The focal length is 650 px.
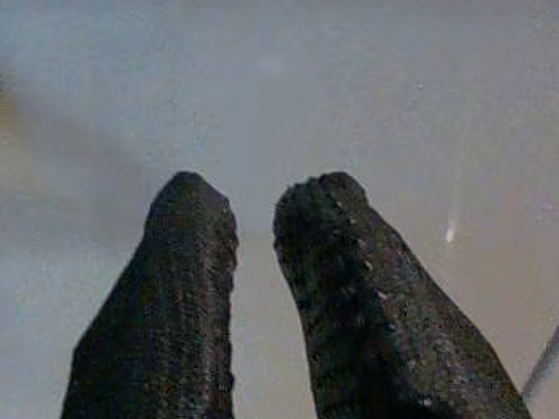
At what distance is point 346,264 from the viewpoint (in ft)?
0.255

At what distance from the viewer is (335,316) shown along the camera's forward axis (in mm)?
78

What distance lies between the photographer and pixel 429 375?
65mm

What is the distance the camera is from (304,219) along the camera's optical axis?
93mm

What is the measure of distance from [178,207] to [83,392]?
0.099ft

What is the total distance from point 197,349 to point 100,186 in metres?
0.132

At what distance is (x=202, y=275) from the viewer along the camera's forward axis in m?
0.073

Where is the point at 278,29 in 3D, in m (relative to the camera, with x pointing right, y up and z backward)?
(0.000, 0.045, -0.157)

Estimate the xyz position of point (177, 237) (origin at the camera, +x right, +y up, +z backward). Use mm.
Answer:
(-13, -3, -79)

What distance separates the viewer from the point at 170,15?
0.495ft

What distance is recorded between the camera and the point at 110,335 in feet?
0.219

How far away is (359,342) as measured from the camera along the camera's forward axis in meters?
0.071

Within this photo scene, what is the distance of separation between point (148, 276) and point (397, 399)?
29 mm

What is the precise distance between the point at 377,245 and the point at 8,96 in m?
0.120

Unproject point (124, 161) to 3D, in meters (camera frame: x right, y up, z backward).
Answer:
(-0.045, 0.014, -0.182)

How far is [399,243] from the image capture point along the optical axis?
0.273 feet
